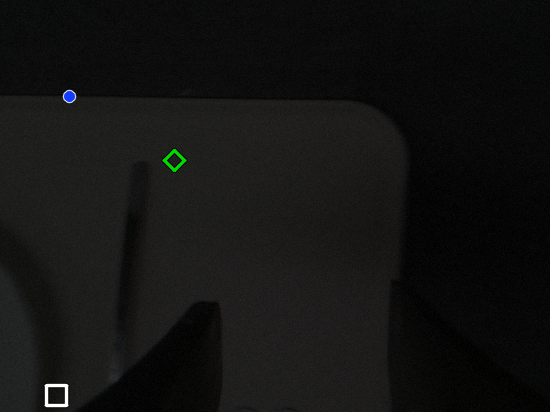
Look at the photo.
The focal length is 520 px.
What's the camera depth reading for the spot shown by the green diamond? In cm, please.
~27.8 cm
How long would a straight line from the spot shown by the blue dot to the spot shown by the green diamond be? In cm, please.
~6.6 cm
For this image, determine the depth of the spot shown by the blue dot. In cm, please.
~28.4 cm
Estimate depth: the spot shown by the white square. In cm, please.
~27.8 cm
